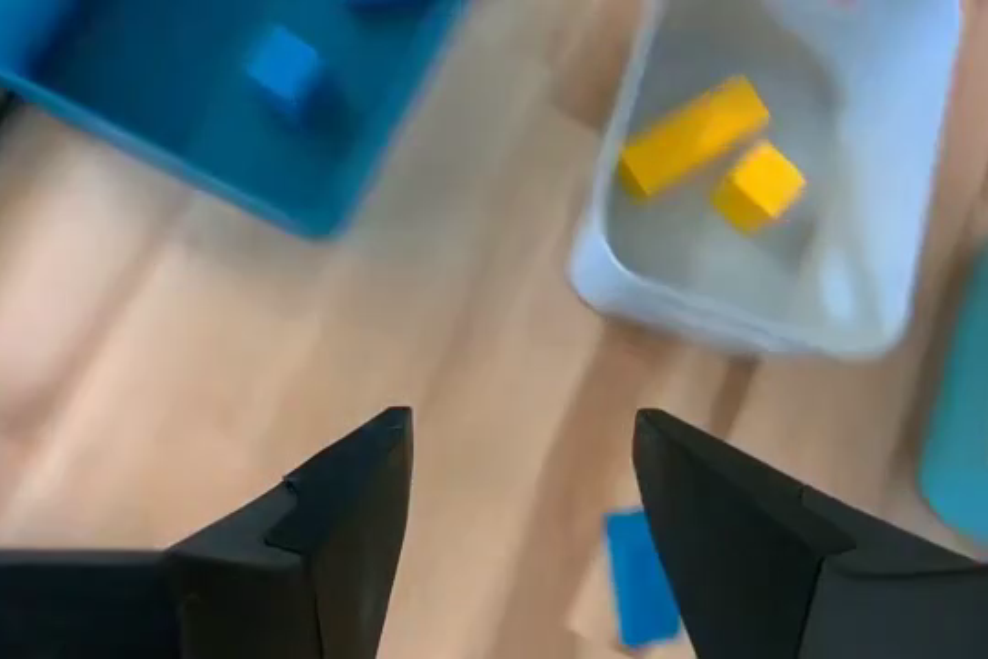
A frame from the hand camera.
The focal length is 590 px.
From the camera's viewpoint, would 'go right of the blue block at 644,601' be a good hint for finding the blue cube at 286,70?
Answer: no
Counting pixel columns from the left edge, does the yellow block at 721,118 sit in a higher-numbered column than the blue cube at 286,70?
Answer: yes
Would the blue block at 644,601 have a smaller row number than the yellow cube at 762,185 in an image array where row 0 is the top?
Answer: no
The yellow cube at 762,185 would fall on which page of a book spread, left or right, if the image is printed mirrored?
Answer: left
